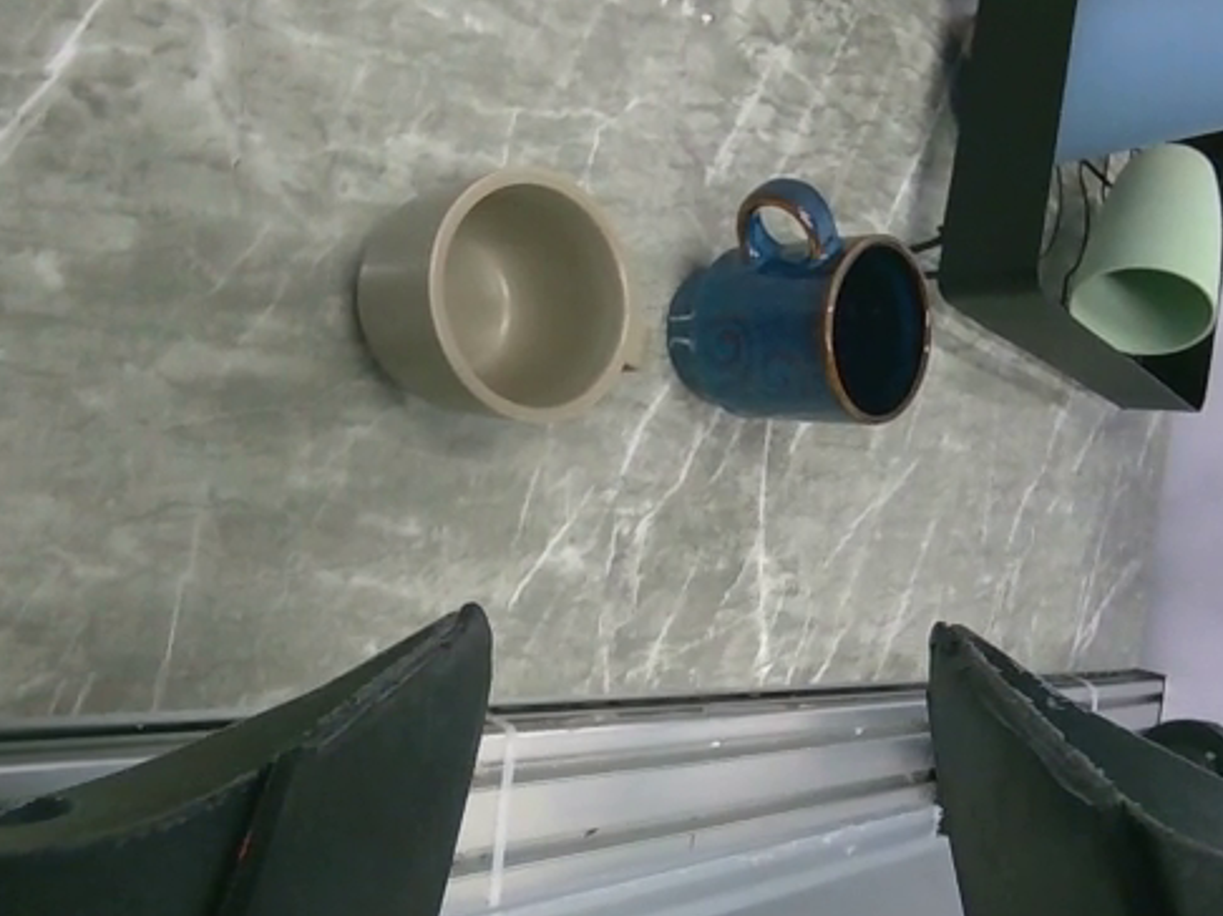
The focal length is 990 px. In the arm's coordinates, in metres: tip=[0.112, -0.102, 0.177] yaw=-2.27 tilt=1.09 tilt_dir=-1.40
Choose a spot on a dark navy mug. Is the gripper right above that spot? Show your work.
Dark navy mug: at (809, 328)
Going straight down, the gripper lands at: (222, 528)
Gap right in the image ≈ 0.152 m
Gap up in the image ≈ 0.056 m
Image right, in the arm's axes = (cos(yaw), sin(yaw)) = (cos(-2.27), sin(-2.27)) = (-0.644, -0.765)
Image up, in the arm's axes = (-sin(yaw), cos(yaw)) = (0.765, -0.644)
Move = gap right · image right + gap up · image up = 0.152 · (-0.644, -0.765) + 0.056 · (0.765, -0.644) = (-0.055, -0.152) m
Goal = tip + move = (0.112, -0.102) + (-0.055, -0.152) = (0.057, -0.254) m
Distance to move = √((-0.055)² + (-0.152)²) = 0.162 m
Lined up (within 0.02 m)? 0.162 ≥ 0.02, so no
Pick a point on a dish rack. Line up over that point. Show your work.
Dish rack: at (1015, 232)
Going straight down, the gripper lands at: (222, 528)
Gap right in the image ≈ 0.307 m
Gap up in the image ≈ 0.106 m
Image right, in the arm's axes = (cos(yaw), sin(yaw)) = (cos(-2.27), sin(-2.27)) = (-0.644, -0.765)
Image up, in the arm's axes = (-sin(yaw), cos(yaw)) = (0.765, -0.644)
Move = gap right · image right + gap up · image up = 0.307 · (-0.644, -0.765) + 0.106 · (0.765, -0.644) = (-0.117, -0.303) m
Goal = tip + move = (0.112, -0.102) + (-0.117, -0.303) = (-0.005, -0.405) m
Distance to move = √((-0.117)² + (-0.303)²) = 0.325 m
Lined up already (within 0.02 m)? 0.325 ≥ 0.02, so no
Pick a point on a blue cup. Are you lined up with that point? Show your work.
Blue cup: at (1178, 56)
Going straight down, the gripper lands at: (222, 528)
Gap right in the image ≈ 0.353 m
Gap up in the image ≈ 0.182 m
Image right, in the arm's axes = (cos(yaw), sin(yaw)) = (cos(-2.27), sin(-2.27)) = (-0.644, -0.765)
Image up, in the arm's axes = (-sin(yaw), cos(yaw)) = (0.765, -0.644)
Move = gap right · image right + gap up · image up = 0.353 · (-0.644, -0.765) + 0.182 · (0.765, -0.644) = (-0.088, -0.387) m
Goal = tip + move = (0.112, -0.102) + (-0.088, -0.387) = (0.024, -0.489) m
Distance to move = √((-0.088)² + (-0.387)²) = 0.397 m
Lined up (within 0.02 m)? 0.397 ≥ 0.02, so no
